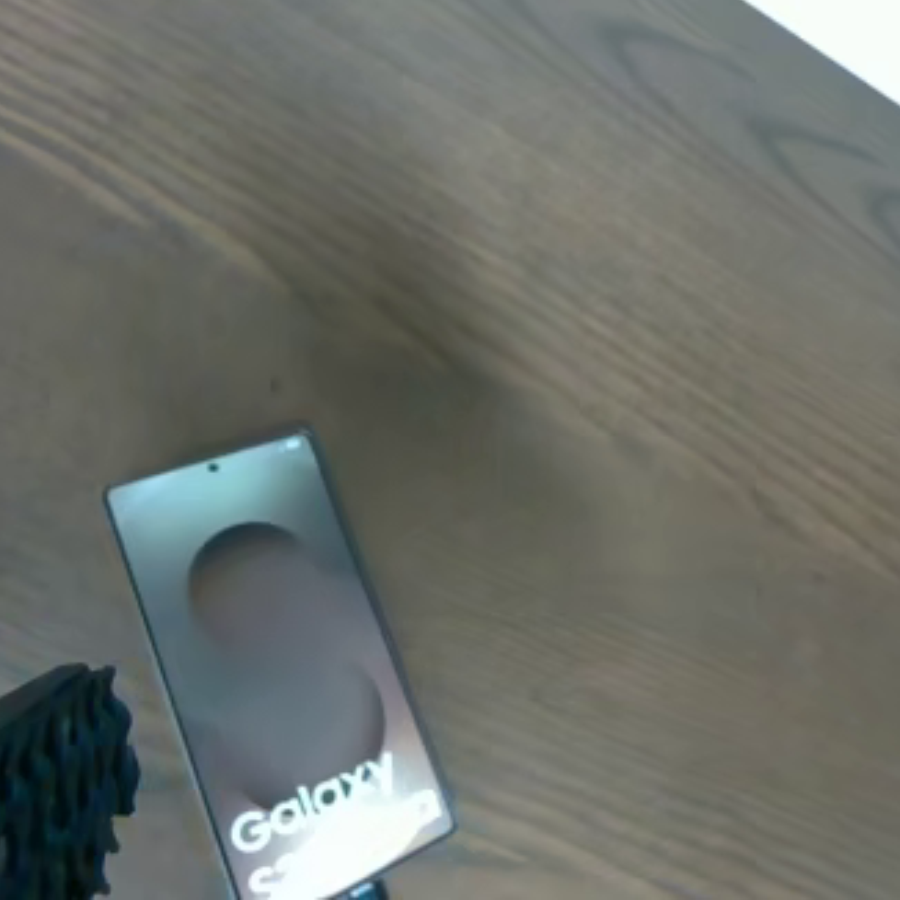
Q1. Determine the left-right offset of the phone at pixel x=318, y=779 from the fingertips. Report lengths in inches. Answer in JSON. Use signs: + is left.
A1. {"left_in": 3.7}

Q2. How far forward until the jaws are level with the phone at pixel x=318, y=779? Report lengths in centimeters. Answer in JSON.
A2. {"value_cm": 15.1}

